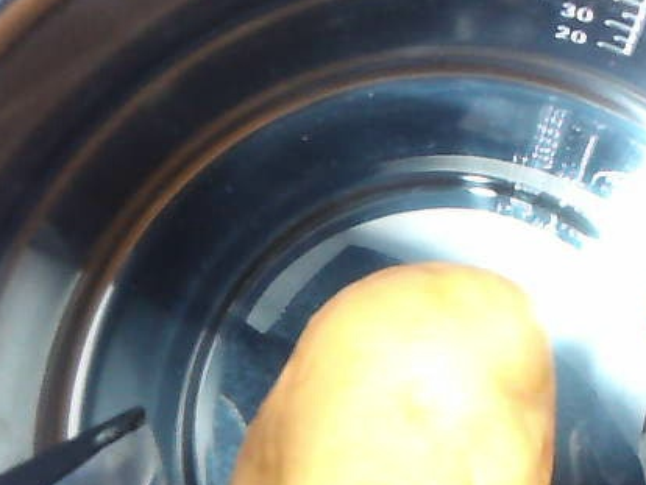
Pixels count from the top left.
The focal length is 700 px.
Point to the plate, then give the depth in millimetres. I can't spot any plate.
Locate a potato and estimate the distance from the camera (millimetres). (395,457), 108mm
